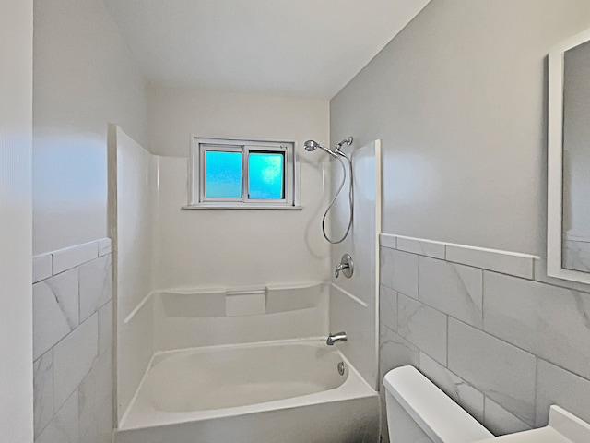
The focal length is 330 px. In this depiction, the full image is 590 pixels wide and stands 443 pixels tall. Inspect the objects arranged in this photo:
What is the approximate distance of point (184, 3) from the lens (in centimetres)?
137

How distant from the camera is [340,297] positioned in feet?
7.59

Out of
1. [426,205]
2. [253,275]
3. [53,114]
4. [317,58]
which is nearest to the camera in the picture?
[53,114]

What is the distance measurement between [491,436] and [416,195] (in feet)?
2.95

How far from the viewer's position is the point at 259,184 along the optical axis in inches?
101

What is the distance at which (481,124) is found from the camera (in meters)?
1.10

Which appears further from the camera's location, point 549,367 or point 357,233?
point 357,233

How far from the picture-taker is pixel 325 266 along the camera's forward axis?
2582mm

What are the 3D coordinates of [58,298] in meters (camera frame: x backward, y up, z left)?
(-0.97, -0.23, 0.70)

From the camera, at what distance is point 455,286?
1.20 m

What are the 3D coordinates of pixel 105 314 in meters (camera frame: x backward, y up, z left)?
(-1.38, -0.39, 0.79)

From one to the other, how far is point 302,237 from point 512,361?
1.69 meters

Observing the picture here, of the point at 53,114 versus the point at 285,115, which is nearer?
the point at 53,114

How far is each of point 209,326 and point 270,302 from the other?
466mm

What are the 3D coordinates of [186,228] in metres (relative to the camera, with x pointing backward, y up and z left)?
(-2.35, -0.05, 0.77)

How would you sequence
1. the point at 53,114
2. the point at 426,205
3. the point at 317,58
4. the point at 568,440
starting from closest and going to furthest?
the point at 568,440 → the point at 53,114 → the point at 426,205 → the point at 317,58

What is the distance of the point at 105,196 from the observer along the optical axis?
140 centimetres

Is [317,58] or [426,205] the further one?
[317,58]

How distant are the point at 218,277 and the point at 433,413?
1.66 meters

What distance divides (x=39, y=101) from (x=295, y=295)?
1960 millimetres

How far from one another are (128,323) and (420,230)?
1476 mm

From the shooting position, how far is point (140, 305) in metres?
1.92

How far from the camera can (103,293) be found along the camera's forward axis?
53.3 inches
